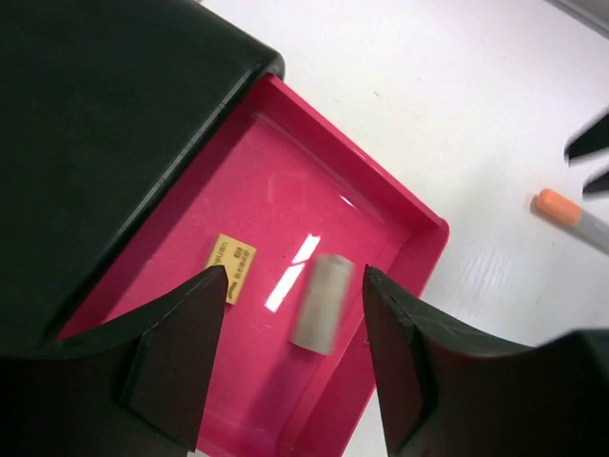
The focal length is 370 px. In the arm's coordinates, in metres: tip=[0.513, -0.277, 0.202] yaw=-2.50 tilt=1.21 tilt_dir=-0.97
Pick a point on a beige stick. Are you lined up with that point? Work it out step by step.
Beige stick: at (322, 304)
Where the gripper would land if lowered straight down: (282, 300)
Error right in the picture ≈ 0.022 m
Error up in the picture ≈ -0.003 m
Picture right, in the arm's axes = (cos(yaw), sin(yaw)) = (cos(-2.50), sin(-2.50)) = (-0.801, -0.598)
Picture up, in the arm's axes = (-sin(yaw), cos(yaw)) = (0.598, -0.801)
Move = error right * picture right + error up * picture up = 0.022 * (-0.801, -0.598) + (-0.003) * (0.598, -0.801) = (-0.019, -0.011) m
New position = tip + move = (0.513, -0.277) + (-0.019, -0.011) = (0.494, -0.288) m
Distance to move = sqrt((-0.019)^2 + (-0.011)^2) = 0.022 m
Lined up (within 0.02 m)? 0.022 >= 0.02, so no
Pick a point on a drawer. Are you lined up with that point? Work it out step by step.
Drawer: at (420, 239)
Where the gripper would land if lowered straight down: (282, 300)
Error right in the picture ≈ 0.087 m
Error up in the picture ≈ 0.039 m
Picture right, in the arm's axes = (cos(yaw), sin(yaw)) = (cos(-2.50), sin(-2.50)) = (-0.801, -0.598)
Picture up, in the arm's axes = (-sin(yaw), cos(yaw)) = (0.598, -0.801)
Move = error right * picture right + error up * picture up = 0.087 * (-0.801, -0.598) + 0.039 * (0.598, -0.801) = (-0.046, -0.083) m
New position = tip + move = (0.513, -0.277) + (-0.046, -0.083) = (0.467, -0.360) m
Distance to move = sqrt((-0.046)^2 + (-0.083)^2) = 0.095 m
Lined up (within 0.02 m)? 0.095 >= 0.02, so no
